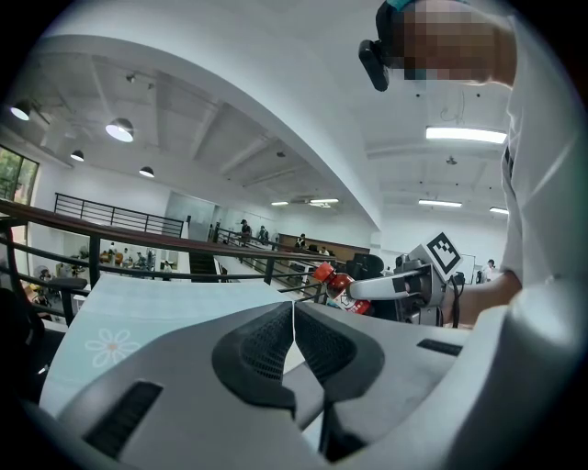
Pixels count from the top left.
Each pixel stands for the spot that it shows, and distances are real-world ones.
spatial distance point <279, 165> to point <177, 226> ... 499 centimetres
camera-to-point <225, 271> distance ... 477 centimetres
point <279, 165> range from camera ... 458 centimetres
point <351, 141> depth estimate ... 225 centimetres
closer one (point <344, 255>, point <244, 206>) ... Point <344, 255>
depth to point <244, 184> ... 620 centimetres
